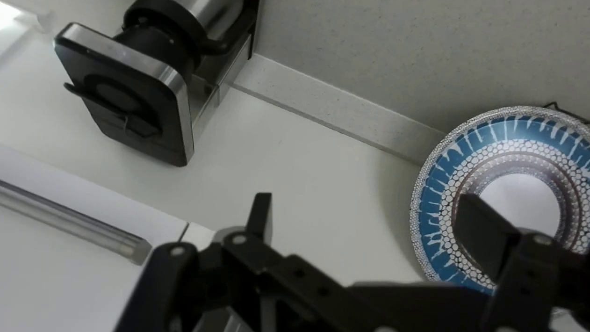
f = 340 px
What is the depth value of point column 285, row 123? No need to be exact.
about 79 cm
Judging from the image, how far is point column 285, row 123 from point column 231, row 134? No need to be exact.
about 12 cm
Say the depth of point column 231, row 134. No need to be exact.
about 76 cm
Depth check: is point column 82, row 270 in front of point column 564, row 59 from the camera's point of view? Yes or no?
yes
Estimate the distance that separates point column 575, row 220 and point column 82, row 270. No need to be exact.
about 81 cm
